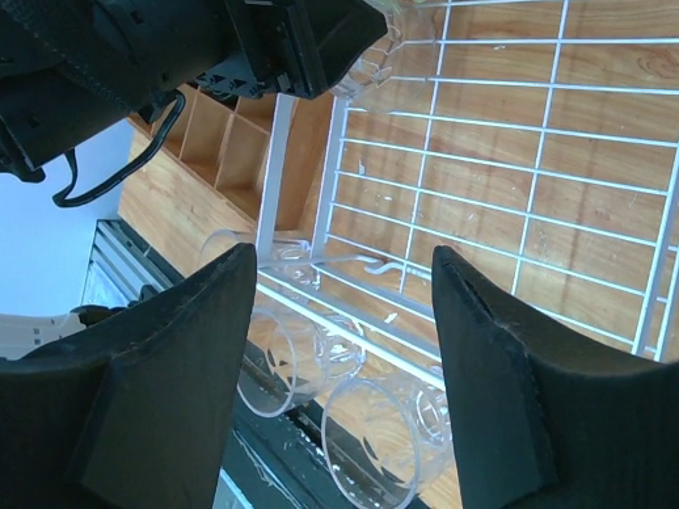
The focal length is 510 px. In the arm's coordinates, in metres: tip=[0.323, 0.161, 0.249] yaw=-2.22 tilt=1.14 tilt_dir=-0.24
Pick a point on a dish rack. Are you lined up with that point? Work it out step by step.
Dish rack: pixel (547, 158)
Where the gripper would land, going straight down: (595, 255)
Gap right in the image ≈ -0.028 m
Gap up in the image ≈ 0.067 m
Image right, in the arm's axes = (cos(yaw), sin(yaw)) = (cos(-2.22), sin(-2.22)) = (-0.605, -0.797)
Image up, in the arm's axes = (-sin(yaw), cos(yaw)) = (0.797, -0.605)
Move = gap right × image right + gap up × image up = -0.028 × (-0.605, -0.797) + 0.067 × (0.797, -0.605) = (0.070, -0.018) m
Target = tip + move = (0.323, 0.161) + (0.070, -0.018) = (0.393, 0.143) m
Distance to move = √(0.070² + (-0.018)²) = 0.072 m
Lined up (within 0.02 m)? 0.072 ≥ 0.02, so no
